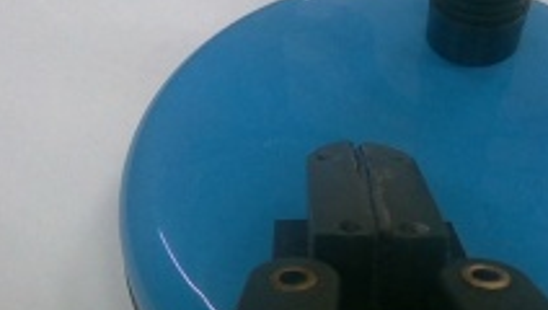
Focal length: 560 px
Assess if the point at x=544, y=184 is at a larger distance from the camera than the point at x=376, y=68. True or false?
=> False.
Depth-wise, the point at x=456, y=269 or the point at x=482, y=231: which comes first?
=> The point at x=456, y=269.
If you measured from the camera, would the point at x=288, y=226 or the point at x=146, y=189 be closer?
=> The point at x=288, y=226.
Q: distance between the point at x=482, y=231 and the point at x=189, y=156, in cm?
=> Approximately 7 centimetres.
